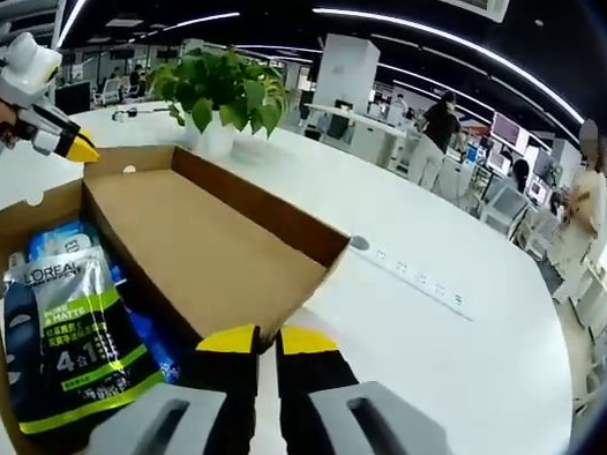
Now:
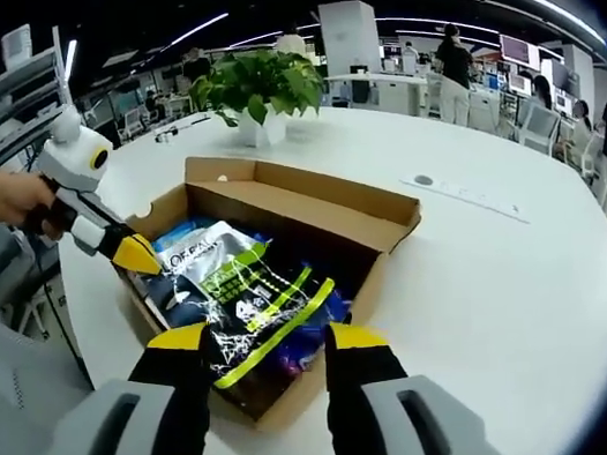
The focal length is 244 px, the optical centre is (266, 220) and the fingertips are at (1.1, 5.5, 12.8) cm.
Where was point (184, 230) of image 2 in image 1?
[71, 230]
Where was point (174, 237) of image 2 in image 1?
[60, 235]
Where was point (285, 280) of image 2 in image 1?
[116, 349]
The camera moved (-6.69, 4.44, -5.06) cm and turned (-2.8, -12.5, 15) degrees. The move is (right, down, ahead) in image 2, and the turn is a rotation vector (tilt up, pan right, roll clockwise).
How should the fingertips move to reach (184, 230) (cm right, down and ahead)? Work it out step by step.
Same point in image 1: (71, 230)
Lens distortion: too large to triangulate
Estimated depth ≈ 34.2 cm
Right of the camera ≈ -12.1 cm
Down from the camera ≈ 1.5 cm
From the fingertips = (right, down, depth) - fingertips = (-12.1, 1.5, 34.2) - (1.1, 5.5, 12.8) = (-13.2, -4.0, 21.4) cm
Between the fingers? no
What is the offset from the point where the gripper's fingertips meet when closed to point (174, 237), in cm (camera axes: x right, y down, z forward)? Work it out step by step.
Same point in image 1: (60, 235)
Lens distortion: too large to triangulate
Estimated depth ≈ 33.1 cm
Right of the camera ≈ -13.1 cm
Down from the camera ≈ 2.5 cm
From the fingertips = (right, down, depth) - fingertips = (-13.1, 2.5, 33.1) - (1.1, 5.5, 12.8) = (-14.2, -3.0, 20.3) cm
Between the fingers? no
